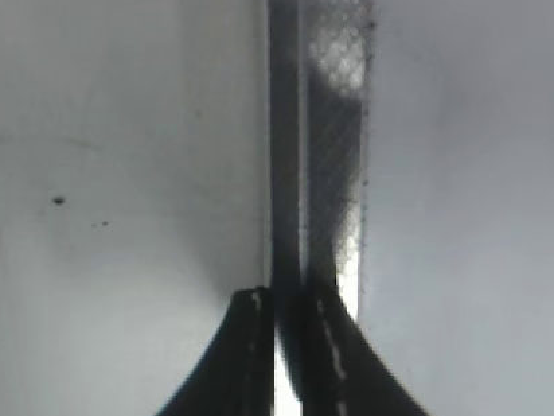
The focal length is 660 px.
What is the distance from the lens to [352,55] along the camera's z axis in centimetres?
10.2

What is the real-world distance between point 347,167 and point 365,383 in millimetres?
36

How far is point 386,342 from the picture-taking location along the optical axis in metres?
0.123

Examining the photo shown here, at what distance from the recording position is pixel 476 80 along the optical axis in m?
0.105

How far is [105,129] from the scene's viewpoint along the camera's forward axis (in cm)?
10.4

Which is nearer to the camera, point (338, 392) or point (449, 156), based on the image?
point (338, 392)

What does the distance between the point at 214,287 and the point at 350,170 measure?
31 mm

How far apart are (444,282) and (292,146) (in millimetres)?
38

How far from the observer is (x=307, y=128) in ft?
0.348

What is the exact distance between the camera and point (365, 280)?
0.118 m

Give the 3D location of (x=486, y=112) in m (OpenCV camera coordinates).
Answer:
(0.034, -0.016, 0.107)

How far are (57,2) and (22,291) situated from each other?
4.9 centimetres

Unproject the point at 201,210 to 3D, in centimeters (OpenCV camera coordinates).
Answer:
(-1.3, 0.0, 11.0)

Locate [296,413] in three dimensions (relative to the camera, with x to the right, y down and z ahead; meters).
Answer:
(0.004, 0.038, 0.125)

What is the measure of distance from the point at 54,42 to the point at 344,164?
0.049 meters

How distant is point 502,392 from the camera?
13.0 cm

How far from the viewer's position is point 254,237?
0.113 metres

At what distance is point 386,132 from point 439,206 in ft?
0.054

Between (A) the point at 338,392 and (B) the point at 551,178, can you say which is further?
(B) the point at 551,178

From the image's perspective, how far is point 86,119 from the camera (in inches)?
4.04
